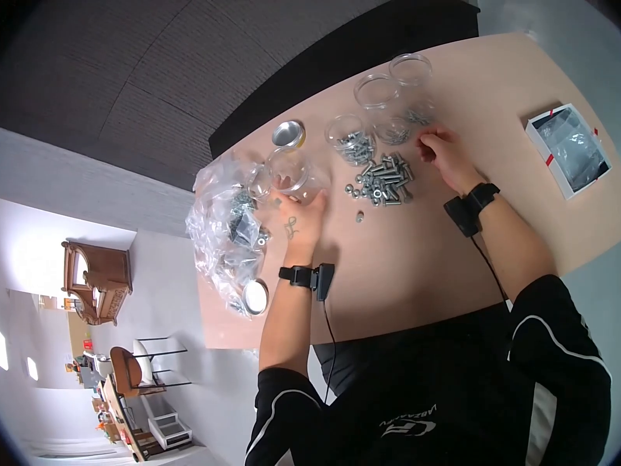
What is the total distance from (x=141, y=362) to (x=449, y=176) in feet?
8.86

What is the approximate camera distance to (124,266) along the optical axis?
325.2 centimetres

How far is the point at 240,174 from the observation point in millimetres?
702

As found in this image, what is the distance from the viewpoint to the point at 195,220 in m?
0.70

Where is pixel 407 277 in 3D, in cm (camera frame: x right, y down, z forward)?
(17.7, 8.1, 40.6)

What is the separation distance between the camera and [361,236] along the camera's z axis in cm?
47.4

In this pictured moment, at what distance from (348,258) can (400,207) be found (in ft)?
0.48

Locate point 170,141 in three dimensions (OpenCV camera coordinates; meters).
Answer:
(-0.921, -0.604, 1.299)

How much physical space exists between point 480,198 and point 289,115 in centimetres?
56.0

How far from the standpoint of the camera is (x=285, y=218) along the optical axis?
447 mm

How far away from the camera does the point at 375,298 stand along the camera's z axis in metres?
0.43

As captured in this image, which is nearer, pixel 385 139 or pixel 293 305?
pixel 293 305

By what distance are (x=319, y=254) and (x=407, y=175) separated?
0.814ft

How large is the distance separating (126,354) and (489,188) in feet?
8.32

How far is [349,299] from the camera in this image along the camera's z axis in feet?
1.50

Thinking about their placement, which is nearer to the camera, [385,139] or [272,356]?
[272,356]

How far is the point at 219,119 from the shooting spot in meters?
1.39

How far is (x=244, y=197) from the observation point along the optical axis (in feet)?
2.13

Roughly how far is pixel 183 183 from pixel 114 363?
1.75 meters

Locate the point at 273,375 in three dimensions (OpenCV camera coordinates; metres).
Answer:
(-0.066, 0.245, 0.356)
